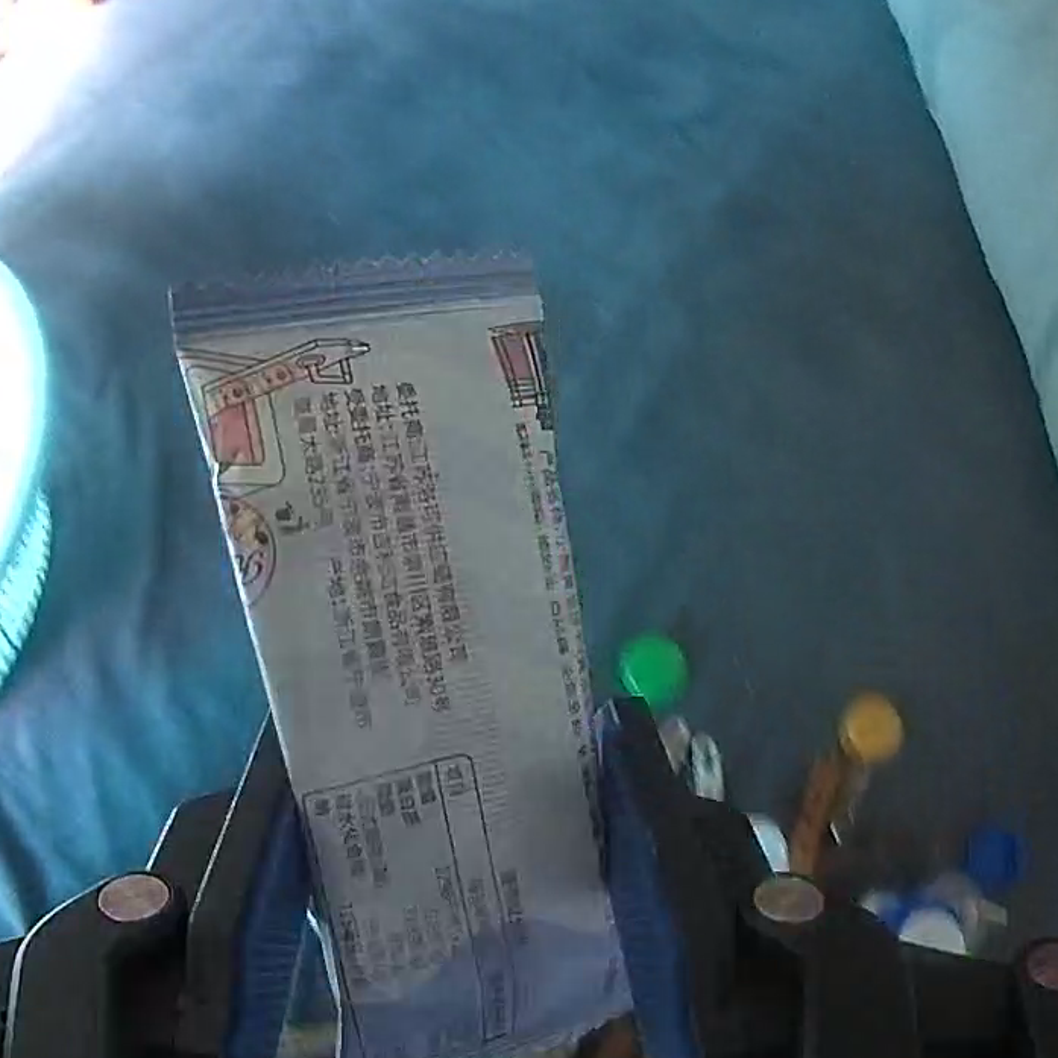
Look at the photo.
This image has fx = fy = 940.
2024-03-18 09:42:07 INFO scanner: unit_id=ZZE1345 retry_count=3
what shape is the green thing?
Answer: it looks round.
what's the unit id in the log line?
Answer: it's ZZE1345
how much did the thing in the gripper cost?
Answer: can't tell from the photo
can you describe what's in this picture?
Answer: a black and blue gripper is holding a pale wrapper with chinese text over a dark blue-green cloth, with some blurry small items including green, yellow and blue ones off to the right.
What is the depth value of the flat snack packet at (407, 609)?
Answer: 0.100 m.
teleop here, will the flat snack packet at (407, 609) fit between the pads at 0.077 m open?
Answer: Yes.
